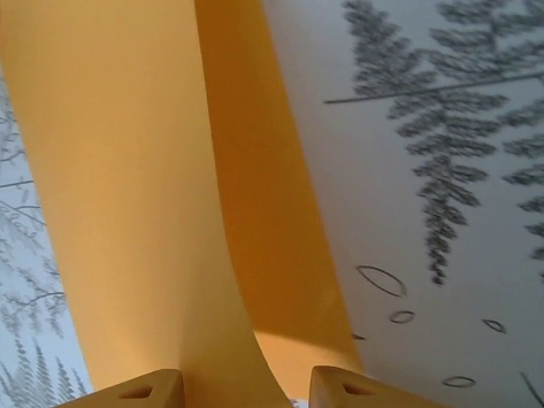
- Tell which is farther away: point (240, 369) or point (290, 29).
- point (240, 369)
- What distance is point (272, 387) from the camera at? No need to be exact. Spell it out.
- eleven centimetres
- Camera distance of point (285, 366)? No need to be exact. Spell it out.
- ten centimetres
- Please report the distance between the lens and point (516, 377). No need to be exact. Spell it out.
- eight centimetres
